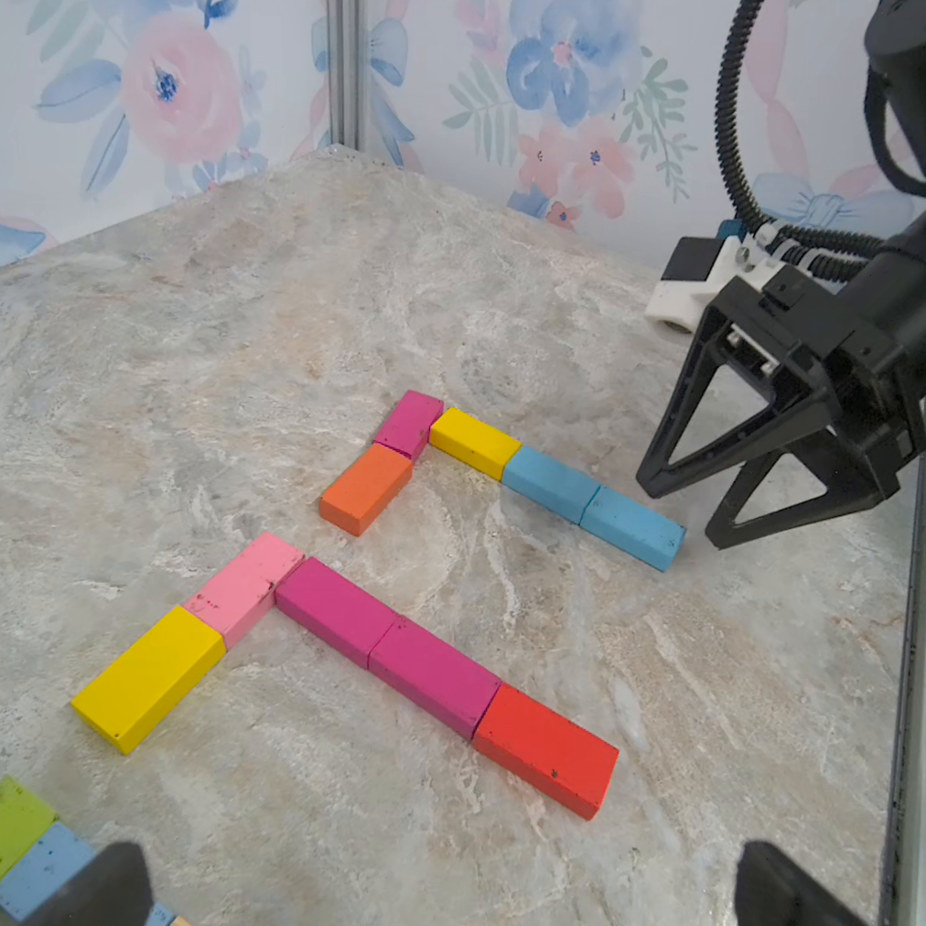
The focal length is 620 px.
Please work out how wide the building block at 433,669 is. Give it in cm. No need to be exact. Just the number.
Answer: 3
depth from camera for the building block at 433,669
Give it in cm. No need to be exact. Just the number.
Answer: 29
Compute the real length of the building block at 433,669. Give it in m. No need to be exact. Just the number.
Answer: 0.06
